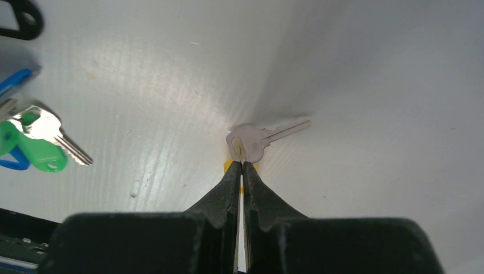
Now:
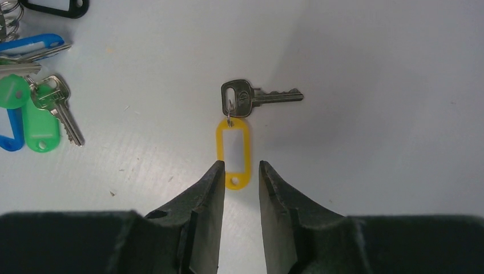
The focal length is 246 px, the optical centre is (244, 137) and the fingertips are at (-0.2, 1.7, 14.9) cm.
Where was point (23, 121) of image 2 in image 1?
[22, 150]
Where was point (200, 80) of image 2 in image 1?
[202, 109]
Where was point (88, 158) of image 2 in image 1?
[101, 172]
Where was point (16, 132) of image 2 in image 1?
[19, 158]
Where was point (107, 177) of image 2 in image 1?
[124, 185]
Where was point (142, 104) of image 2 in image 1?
[143, 129]
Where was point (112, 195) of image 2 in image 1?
[133, 197]
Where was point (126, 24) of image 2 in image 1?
[101, 46]
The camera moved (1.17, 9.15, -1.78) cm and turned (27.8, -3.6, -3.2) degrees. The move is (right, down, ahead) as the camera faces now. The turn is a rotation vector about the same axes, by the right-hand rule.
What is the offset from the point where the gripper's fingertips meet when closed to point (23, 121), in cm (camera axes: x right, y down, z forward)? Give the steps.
Match in image 1: (22, 150)
Lens distortion: small
Corrected for the turn = (22, 150) rotated by (-27.8, 3.6, 3.2) degrees = (16, 265)
Disparity in y = 265 - 121 = 144 px
Pixels from centre = 265 - 137 = 128 px
Depth = (focal length * move down - pixels from centre * move ahead) / disparity = (246 * 9.15 - 128 * (-1.78)) / 144 = (2250.9 - (-227.84)) / 144 = 2478.74 / 144 = 17.2 cm
Right of the camera ~ -15.7 cm
Down from the camera ~ -1.1 cm
From the fingertips = (right, down, depth) - fingertips = (-15.7, -1.1, 17.2) - (-0.2, 1.7, 14.9) = (-15.5, -2.8, 2.3) cm
Is that point where the fingertips would close? no
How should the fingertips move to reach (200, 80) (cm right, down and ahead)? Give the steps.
Match in image 1: (202, 109)
Lens distortion: small
Corrected for the turn = (202, 109) rotated by (-27.8, 3.6, 3.2) degrees = (214, 231)
Disparity in y = 231 - 80 = 151 px
Pixels from centre = 231 - 137 = 94 px
Depth = (focal length * move down - pixels from centre * move ahead) / disparity = (246 * 9.15 - 94 * (-1.78)) / 151 = (2250.9 - (-167.32)) / 151 = 2418.22 / 151 = 16.0 cm
Right of the camera = (x - centre x) * depth / focal length = (200 - 244) * 16.0 / 246 = -2.9 cm
Down from the camera = (y - centre y) * depth / focal length = (80 - 137) * 16.0 / 246 = -3.7 cm
From the fingertips = (right, down, depth) - fingertips = (-2.9, -3.7, 16.0) - (-0.2, 1.7, 14.9) = (-2.7, -5.4, 1.1) cm
Is that point where the fingertips would close? no
